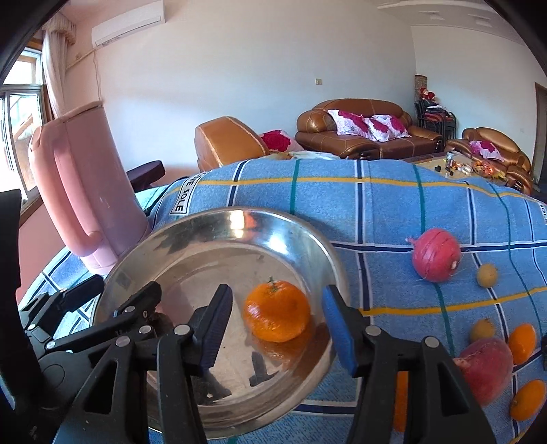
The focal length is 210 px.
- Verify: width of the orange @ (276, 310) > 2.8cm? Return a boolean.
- True
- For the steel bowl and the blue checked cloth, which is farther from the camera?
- The blue checked cloth.
